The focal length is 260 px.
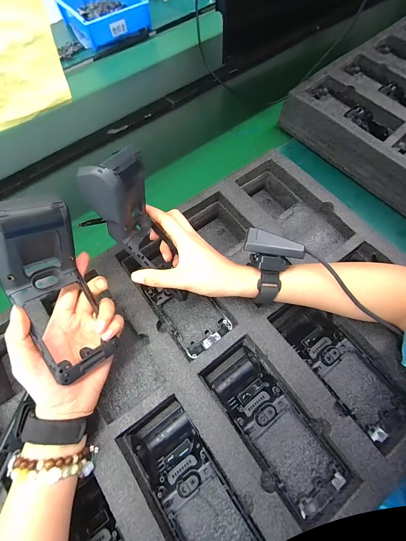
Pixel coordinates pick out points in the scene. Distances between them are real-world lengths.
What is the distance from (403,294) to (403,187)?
10.61 inches

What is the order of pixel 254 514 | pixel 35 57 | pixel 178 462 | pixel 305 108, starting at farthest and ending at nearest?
pixel 305 108
pixel 178 462
pixel 254 514
pixel 35 57

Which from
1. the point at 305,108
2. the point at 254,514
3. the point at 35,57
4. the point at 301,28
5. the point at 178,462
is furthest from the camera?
the point at 301,28

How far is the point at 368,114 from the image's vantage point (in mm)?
531

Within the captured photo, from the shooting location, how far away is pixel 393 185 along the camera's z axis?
478mm

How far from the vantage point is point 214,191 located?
431mm

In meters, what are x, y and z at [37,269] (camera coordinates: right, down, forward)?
(-0.165, -0.001, 0.259)

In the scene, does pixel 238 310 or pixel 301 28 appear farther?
pixel 301 28

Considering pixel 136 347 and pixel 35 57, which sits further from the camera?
pixel 136 347

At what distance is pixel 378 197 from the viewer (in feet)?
1.684

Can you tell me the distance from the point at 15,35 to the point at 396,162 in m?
0.545

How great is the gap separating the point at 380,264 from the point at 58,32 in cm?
127.0

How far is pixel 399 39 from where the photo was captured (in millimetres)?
634

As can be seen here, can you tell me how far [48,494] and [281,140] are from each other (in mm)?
697

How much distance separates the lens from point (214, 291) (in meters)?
0.311

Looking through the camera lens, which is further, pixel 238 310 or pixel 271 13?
pixel 271 13

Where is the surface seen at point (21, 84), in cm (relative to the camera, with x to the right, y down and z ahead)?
(-16.5, -16.9, 23.5)

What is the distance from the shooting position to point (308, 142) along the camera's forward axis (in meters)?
0.565

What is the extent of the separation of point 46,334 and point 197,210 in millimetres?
283

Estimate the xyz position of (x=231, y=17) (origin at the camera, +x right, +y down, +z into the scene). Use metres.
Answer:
(0.131, -1.151, 1.174)

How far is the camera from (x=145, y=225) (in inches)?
12.68

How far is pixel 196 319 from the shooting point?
370 millimetres
